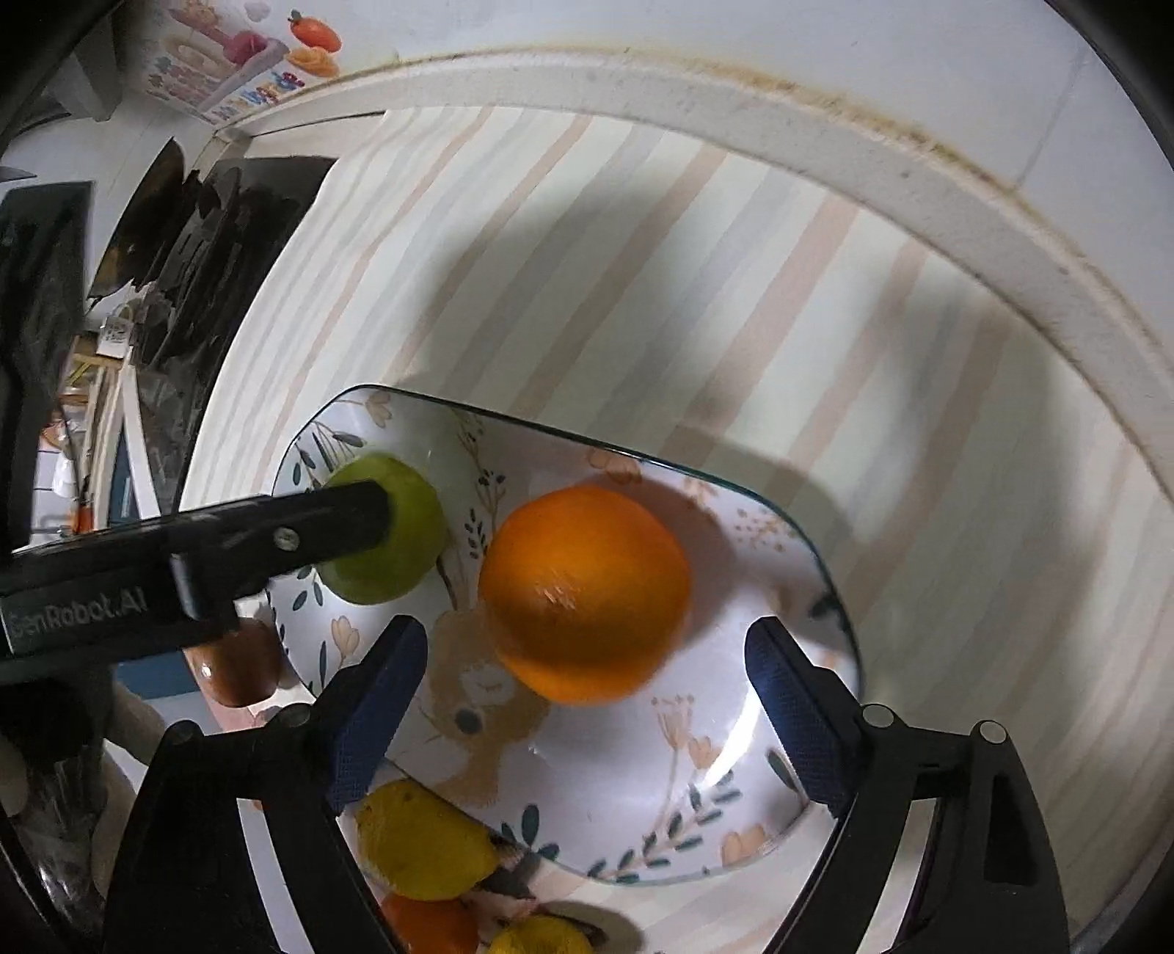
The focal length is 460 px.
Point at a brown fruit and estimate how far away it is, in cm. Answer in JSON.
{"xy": [235, 660], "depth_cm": 19.7}
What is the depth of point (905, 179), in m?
0.106
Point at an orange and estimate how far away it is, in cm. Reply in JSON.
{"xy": [582, 591], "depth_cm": 11.1}
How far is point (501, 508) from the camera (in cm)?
17.6
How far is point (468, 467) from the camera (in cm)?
17.8
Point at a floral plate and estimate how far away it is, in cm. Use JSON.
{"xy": [742, 800], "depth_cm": 12.8}
